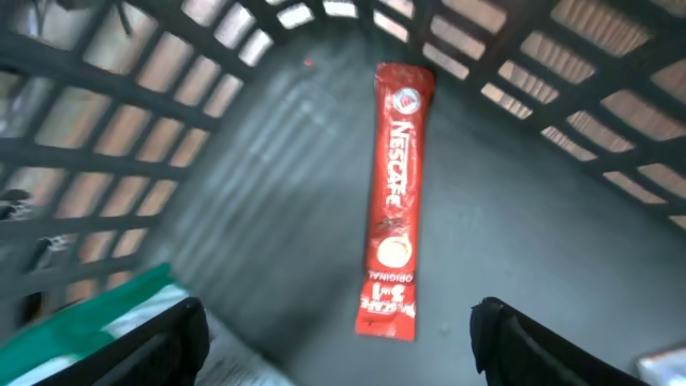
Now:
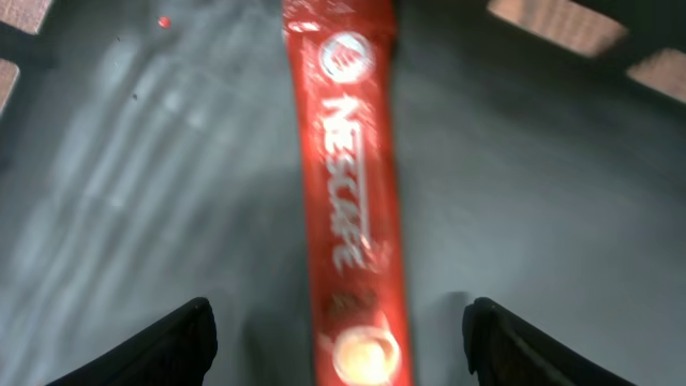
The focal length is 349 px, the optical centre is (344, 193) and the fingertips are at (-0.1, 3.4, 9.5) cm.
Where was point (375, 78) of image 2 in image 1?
[420, 114]
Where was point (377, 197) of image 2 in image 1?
[412, 173]
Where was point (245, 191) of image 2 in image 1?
[340, 161]
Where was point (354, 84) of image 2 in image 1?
[409, 115]
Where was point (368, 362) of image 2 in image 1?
[395, 255]
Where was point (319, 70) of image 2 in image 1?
[392, 104]
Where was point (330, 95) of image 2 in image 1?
[396, 118]
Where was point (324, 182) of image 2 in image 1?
[386, 162]
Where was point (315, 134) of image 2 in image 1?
[385, 137]
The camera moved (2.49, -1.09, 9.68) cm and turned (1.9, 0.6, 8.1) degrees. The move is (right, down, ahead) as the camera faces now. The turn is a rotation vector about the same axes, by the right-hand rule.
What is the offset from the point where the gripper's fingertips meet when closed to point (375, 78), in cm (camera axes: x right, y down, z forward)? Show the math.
In image 1: (420, 114)
Lens distortion: small
With the camera's turn undone = (420, 114) rotated by (-1.9, -0.6, -8.1) degrees = (405, 117)
Disparity in y = 117 − 78 = 39 px
Pixels from centre = 117 − 193 = -76 px
Depth = (focal length × move down − pixels from centre × move ahead) / disparity = (349 × (-1.09) − (-76) × 9.68) / 39 = (-380.41 − (-735.68)) / 39 = 355.27 / 39 = 9.1 cm
Right of the camera = (x − centre x) × depth / focal length = (375 − 344) × 9.1 / 349 = 0.8 cm
Down from the camera = (y − centre y) × depth / focal length = (78 − 193) × 9.1 / 349 = -3.0 cm
Offset = (right, down, depth) − fingertips = (0.8, -3.0, 9.1) − (-0.1, 3.4, 9.5) = (0.9, -6.4, -0.4) cm
Between the fingers? no
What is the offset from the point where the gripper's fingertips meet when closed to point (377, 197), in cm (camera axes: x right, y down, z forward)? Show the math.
In image 1: (412, 173)
Lens distortion: small
With the camera's turn undone = (412, 173) rotated by (-1.9, -0.6, -8.1) degrees = (405, 175)
Disparity in x = 405 − 377 = 28 px
Pixels from centre = 405 − 344 = 61 px
Depth = (focal length × move right − pixels from centre × move ahead) / disparity = (349 × 2.49 − 61 × 9.68) / 28 = (869.01 − 590.48) / 28 = 278.53 / 28 = 9.9 cm
Right of the camera = (x − centre x) × depth / focal length = (377 − 344) × 9.9 / 349 = 0.9 cm
Down from the camera = (y − centre y) × depth / focal length = (197 − 193) × 9.9 / 349 = 0.1 cm
Offset = (right, down, depth) − fingertips = (0.9, 0.1, 9.9) − (-0.1, 3.4, 9.5) = (1.0, -3.3, 0.4) cm
Between the fingers? no
